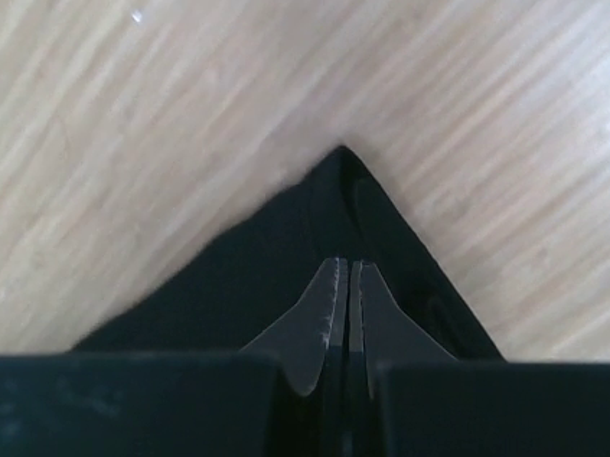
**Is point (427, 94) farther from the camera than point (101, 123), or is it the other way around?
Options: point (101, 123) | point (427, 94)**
point (101, 123)

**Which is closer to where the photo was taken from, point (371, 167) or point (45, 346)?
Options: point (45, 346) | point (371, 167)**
point (371, 167)

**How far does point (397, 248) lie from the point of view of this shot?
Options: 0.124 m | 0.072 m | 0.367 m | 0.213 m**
0.213 m

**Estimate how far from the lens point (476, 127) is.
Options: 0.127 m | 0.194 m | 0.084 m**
0.194 m

